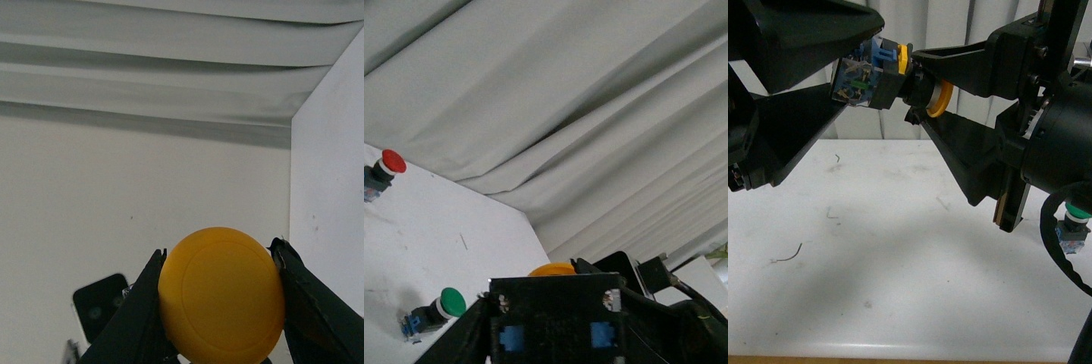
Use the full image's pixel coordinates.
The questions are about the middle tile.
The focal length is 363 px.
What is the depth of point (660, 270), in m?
0.23
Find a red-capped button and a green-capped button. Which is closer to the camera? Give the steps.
Red-capped button: at (378, 175), depth ≈ 48.3 cm
Green-capped button: at (435, 311), depth ≈ 41.4 cm
Comparison: 41.4 < 48.3
Closer to the camera: green-capped button
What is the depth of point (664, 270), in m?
0.23
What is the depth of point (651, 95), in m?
0.77
